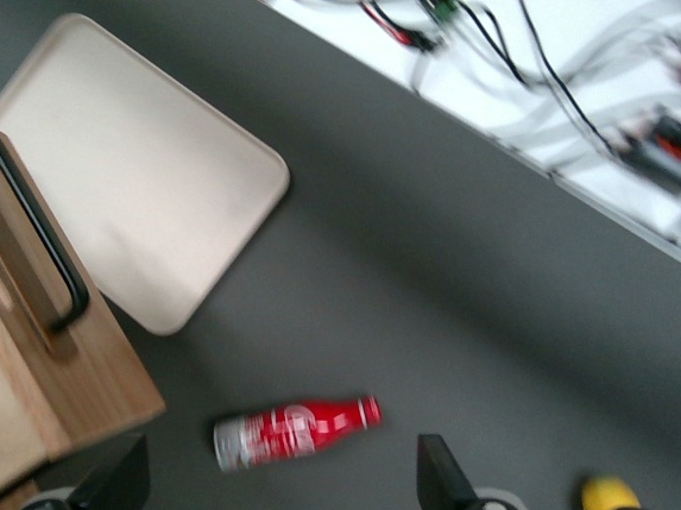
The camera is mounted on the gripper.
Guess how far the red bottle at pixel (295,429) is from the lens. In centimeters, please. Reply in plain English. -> The z-distance from the camera to the red bottle at pixel (295,429) is 50.3 centimeters.
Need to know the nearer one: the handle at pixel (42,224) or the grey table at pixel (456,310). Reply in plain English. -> From the camera's viewpoint, the closer of the handle at pixel (42,224) and the grey table at pixel (456,310) is the handle.
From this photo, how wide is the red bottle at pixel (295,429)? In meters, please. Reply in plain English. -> A grasp on the red bottle at pixel (295,429) requires a jaw opening of about 0.056 meters.
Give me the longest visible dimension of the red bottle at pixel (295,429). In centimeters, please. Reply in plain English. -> The actual length of the red bottle at pixel (295,429) is close to 19.1 centimeters.
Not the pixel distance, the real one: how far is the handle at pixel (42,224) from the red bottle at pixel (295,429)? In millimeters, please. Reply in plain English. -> The estimated distance from the red bottle at pixel (295,429) to the handle at pixel (42,224) is 332 millimeters.
